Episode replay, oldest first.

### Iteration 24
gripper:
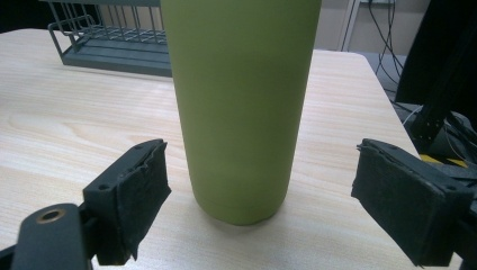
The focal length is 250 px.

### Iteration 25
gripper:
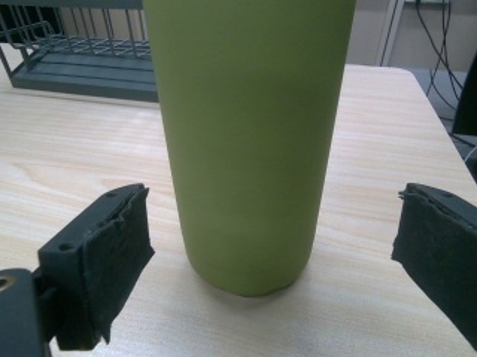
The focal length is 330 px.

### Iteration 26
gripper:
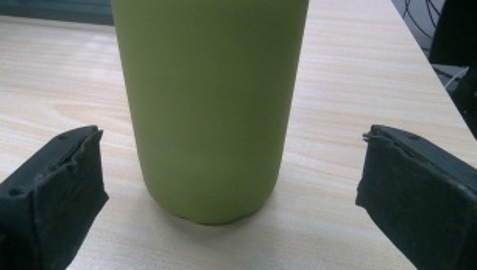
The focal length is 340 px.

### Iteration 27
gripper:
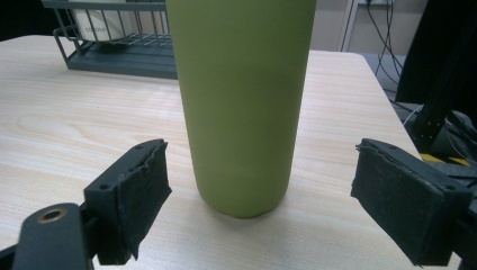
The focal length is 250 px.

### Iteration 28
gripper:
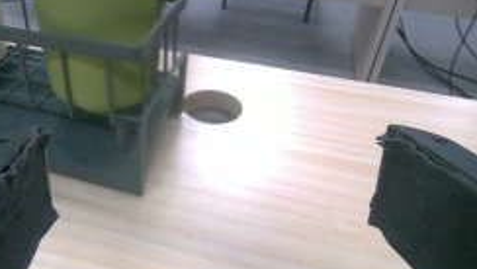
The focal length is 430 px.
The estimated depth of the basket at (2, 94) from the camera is 11.3 in.
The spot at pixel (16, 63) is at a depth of 12.1 in.
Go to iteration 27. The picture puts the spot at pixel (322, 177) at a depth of 8.0 in.
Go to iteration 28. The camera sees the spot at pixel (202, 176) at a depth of 11.4 in.
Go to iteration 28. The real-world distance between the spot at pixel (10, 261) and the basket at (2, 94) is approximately 10.0 in.
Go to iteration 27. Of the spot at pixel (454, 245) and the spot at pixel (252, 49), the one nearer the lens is the spot at pixel (454, 245).
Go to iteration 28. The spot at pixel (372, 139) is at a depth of 13.7 in.
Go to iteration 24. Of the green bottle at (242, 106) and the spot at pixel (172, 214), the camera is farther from the spot at pixel (172, 214).
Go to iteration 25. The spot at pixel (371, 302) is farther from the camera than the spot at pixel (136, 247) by 2.8 in.
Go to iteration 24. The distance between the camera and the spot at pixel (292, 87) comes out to 4.4 in.
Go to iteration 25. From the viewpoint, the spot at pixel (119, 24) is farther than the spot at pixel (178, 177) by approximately 60.8 in.
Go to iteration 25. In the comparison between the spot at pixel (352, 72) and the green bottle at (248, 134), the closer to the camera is the green bottle at (248, 134).
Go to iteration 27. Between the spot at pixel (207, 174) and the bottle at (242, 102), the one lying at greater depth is the spot at pixel (207, 174).
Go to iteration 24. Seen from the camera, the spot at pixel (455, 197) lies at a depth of 2.4 in.
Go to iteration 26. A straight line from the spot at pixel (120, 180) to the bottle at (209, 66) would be 4.0 in long.
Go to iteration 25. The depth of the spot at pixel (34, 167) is 10.3 in.
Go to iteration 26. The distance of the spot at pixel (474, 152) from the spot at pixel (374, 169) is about 6.3 in.
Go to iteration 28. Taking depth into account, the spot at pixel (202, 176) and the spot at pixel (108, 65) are 4.2 in apart.
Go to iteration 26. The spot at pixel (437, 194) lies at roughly 3.0 in from the camera.
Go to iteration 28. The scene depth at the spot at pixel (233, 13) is 85.5 in.
